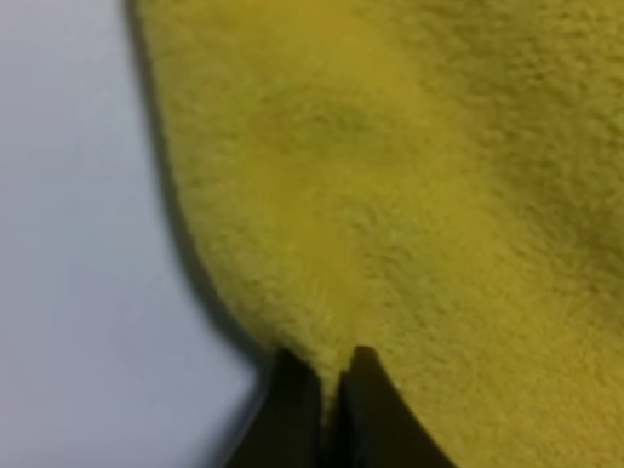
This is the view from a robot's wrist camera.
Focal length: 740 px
### Estimate the camera's range to the cloth located at 453,170. (Unit: inches) Answer in JSON.
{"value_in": 4.5}

### The point at 280,351 to the cloth located at 453,170, how far, in inches? Answer in JSON.
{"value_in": 1.5}

### does the point at 95,374 exceed 2.5 in in distance from the camera
Answer in JSON.
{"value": true}

### If I'm looking through this camera, how far away is the point at 280,351, in inches? Answer in JSON.
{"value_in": 4.2}

### What's the depth to the point at 498,233, in inches? Answer in JSON.
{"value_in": 4.6}

### the depth at the point at 43,438, in inches? Answer in JSON.
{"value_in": 4.1}

### The point at 358,78 is how far from the camera, in inches? Answer in JSON.
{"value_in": 4.2}

